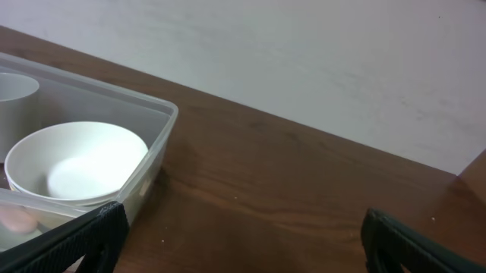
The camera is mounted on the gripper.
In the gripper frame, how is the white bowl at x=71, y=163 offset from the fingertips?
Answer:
17.9 cm left, then 6.3 cm down, then 14.9 cm forward
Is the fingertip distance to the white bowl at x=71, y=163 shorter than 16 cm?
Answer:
No
